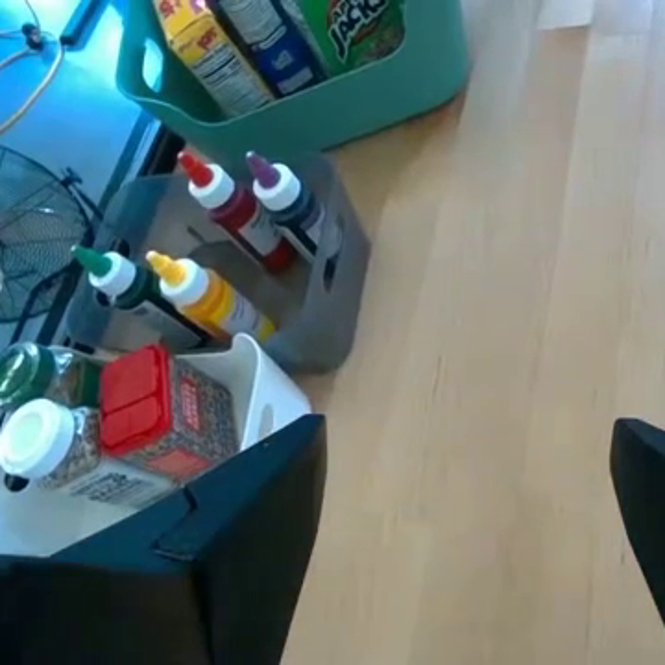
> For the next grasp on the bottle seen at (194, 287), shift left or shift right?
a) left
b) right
a
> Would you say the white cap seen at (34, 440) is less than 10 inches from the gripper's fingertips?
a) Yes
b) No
b
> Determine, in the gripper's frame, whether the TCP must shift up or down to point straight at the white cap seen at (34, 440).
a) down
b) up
a
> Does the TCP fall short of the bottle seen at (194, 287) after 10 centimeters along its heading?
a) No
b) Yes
b
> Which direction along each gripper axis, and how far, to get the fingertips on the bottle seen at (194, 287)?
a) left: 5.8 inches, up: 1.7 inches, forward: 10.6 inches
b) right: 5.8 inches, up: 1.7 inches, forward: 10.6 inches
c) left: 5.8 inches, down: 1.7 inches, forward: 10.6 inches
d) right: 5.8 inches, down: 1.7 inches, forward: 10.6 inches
c
